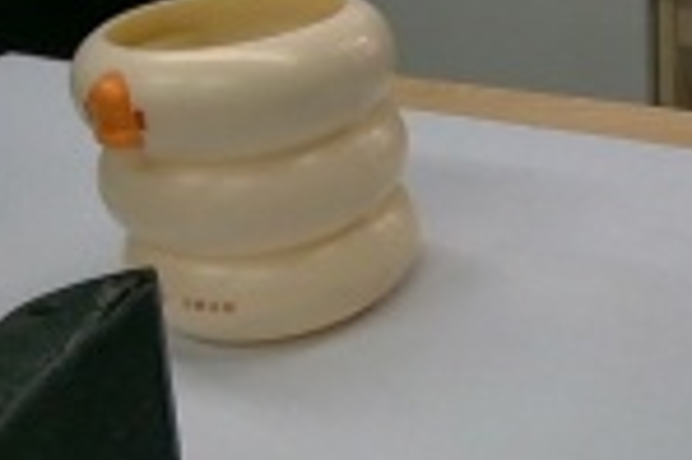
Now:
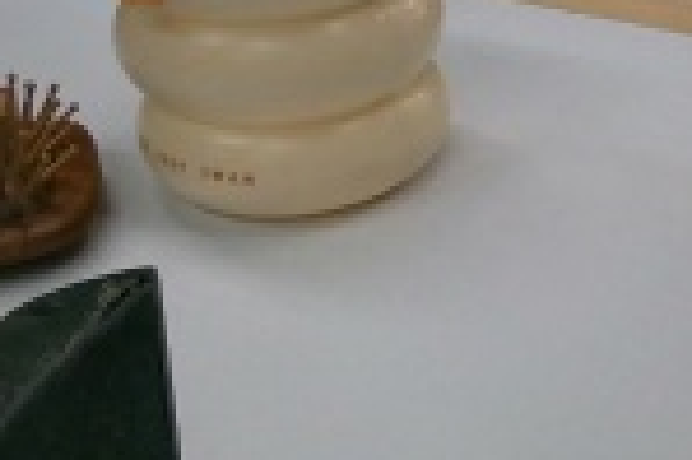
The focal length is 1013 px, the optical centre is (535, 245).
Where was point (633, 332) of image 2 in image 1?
[602, 433]
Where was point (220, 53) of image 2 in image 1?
[198, 191]
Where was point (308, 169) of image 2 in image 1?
[286, 295]
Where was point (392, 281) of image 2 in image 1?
[370, 397]
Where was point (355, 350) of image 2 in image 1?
out of view
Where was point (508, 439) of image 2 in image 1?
out of view
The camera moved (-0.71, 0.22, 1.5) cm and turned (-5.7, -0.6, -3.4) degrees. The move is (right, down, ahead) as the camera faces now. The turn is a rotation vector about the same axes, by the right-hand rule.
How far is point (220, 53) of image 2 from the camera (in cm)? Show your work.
In image 1: (198, 191)
Lens distortion: small
Without the rotation = (198, 191) rotated by (5.7, 0.6, 3.4) degrees = (213, 70)
Shift in y = 70 - 53 = 17 px
Pixels from centre = 70 - 245 = -175 px
Depth = (focal length · move down - pixels from centre · move ahead) / shift = (1013 · 0.22 - (-175) · 1.5) / 17 = (222.86 - (-262.5)) / 17 = 485.36 / 17 = 28.6 cm
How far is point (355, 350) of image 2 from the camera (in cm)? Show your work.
In image 1: out of view, so can't triangulate
Depth ≈ 26.2 cm
